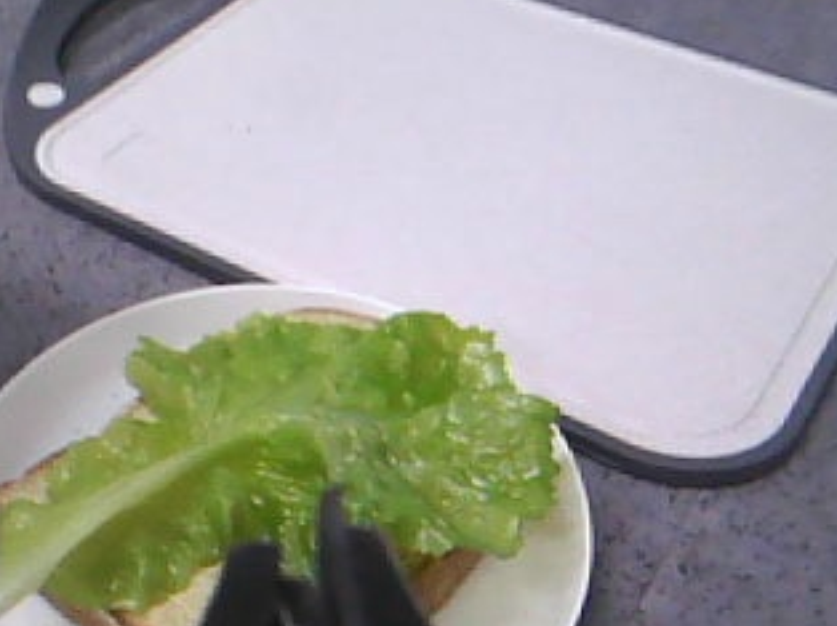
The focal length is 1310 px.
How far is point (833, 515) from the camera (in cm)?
40.2
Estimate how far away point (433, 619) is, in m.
0.365
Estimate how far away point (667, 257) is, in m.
0.486
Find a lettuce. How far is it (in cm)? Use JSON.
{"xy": [403, 411], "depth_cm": 37.5}
